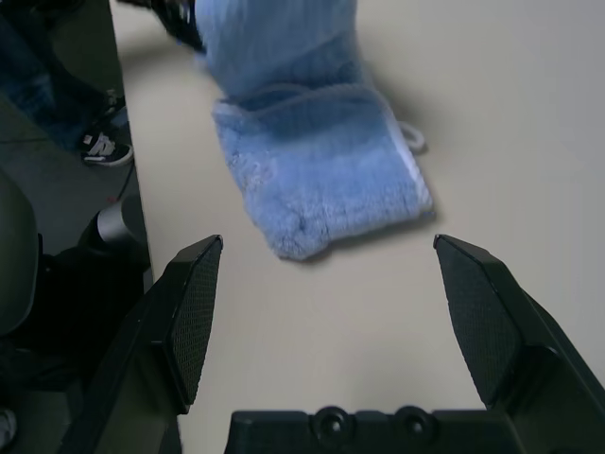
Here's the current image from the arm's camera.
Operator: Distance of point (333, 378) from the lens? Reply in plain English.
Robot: 22.9 centimeters or so.
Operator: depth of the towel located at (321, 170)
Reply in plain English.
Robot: 26.4 centimeters.
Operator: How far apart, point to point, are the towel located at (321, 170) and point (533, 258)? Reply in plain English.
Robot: My estimate is 14.4 centimeters.
